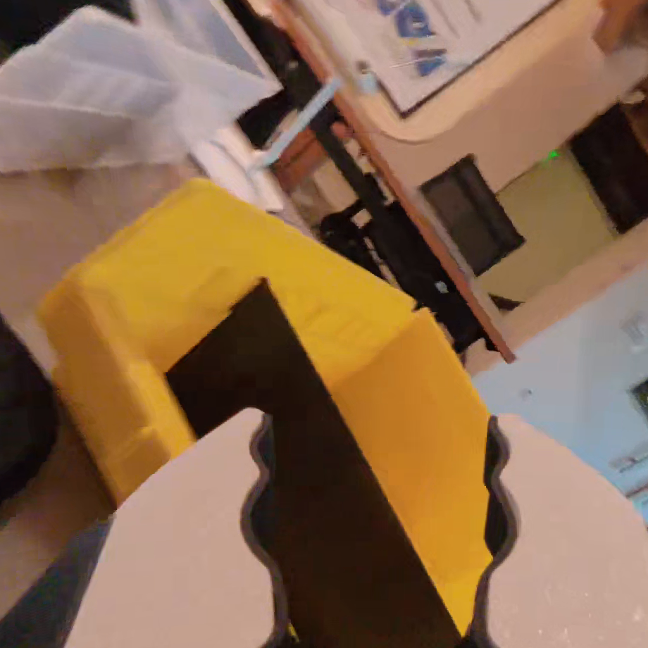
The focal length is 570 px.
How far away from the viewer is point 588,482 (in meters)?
0.094

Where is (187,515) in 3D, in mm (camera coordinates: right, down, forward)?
(-22, 32, 91)

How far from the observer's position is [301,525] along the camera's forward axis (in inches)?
9.50

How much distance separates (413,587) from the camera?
0.712ft

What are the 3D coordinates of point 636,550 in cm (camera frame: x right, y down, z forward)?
(4.8, 3.5, 7.7)

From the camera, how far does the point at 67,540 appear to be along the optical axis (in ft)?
0.638

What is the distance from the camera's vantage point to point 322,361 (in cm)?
39.5

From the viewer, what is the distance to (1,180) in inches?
12.15

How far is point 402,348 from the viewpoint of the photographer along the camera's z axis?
1.404 feet

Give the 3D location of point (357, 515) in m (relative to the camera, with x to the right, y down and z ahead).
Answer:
(0.015, 0.084, 0.232)

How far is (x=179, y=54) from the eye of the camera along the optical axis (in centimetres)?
31.3

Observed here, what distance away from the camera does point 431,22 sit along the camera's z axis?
55.0 cm
